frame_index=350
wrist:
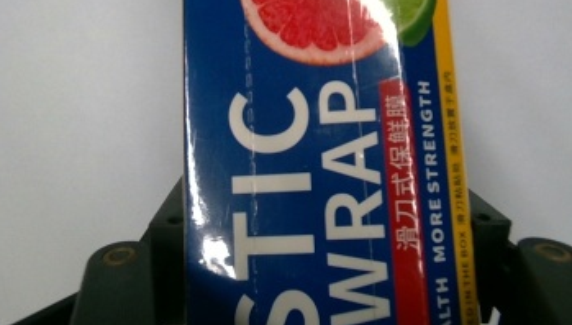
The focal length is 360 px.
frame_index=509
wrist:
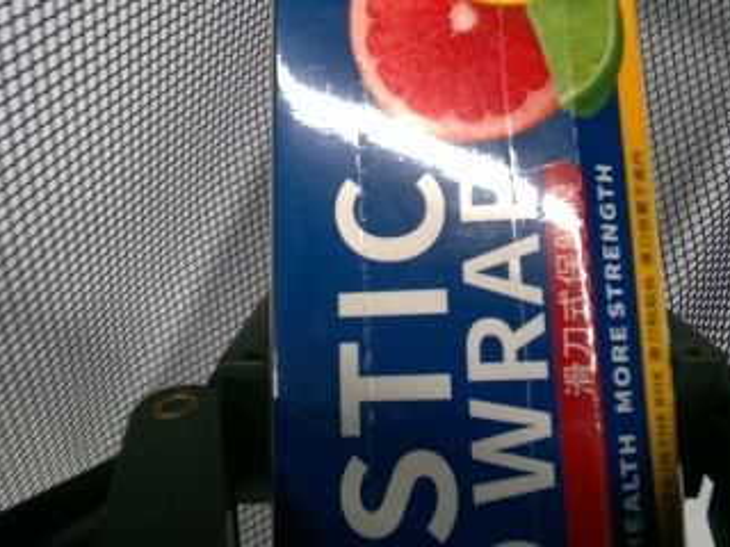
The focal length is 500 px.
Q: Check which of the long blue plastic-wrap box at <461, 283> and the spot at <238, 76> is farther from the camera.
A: The spot at <238, 76>.
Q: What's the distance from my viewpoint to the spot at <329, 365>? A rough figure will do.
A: 3 inches.
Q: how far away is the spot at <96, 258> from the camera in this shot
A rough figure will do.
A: 9 inches.
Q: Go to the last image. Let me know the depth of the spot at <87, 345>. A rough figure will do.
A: 9 inches.
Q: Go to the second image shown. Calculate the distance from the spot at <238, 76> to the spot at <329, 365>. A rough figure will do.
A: 7 inches.
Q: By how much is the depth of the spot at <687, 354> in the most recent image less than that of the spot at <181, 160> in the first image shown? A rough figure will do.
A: 2 inches.
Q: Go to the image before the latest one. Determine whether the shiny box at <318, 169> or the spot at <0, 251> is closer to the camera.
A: The shiny box at <318, 169>.
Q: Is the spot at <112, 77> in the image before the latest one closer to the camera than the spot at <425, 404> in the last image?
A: No.
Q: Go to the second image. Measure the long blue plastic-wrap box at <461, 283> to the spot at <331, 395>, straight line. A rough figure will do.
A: 1 inch.
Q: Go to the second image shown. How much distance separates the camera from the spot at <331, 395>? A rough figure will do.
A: 3 inches.
